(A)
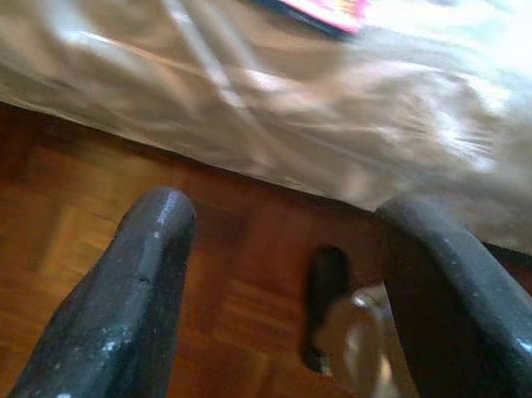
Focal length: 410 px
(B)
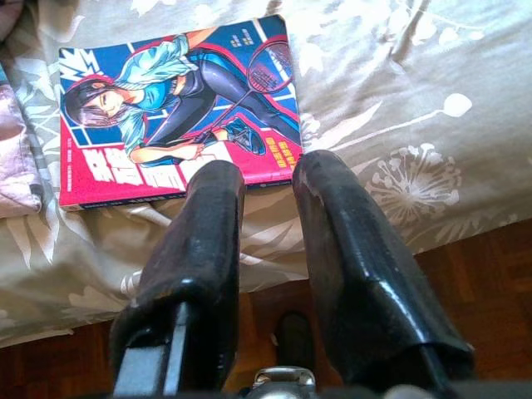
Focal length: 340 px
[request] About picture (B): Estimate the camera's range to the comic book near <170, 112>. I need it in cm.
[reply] 26.8 cm.
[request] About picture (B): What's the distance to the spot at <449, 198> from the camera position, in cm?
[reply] 27.6 cm.
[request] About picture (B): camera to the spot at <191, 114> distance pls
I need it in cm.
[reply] 26.7 cm.
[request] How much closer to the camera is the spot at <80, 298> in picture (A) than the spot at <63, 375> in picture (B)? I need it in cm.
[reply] 76.9 cm.
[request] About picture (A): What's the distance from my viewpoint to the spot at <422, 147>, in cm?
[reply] 28.2 cm.
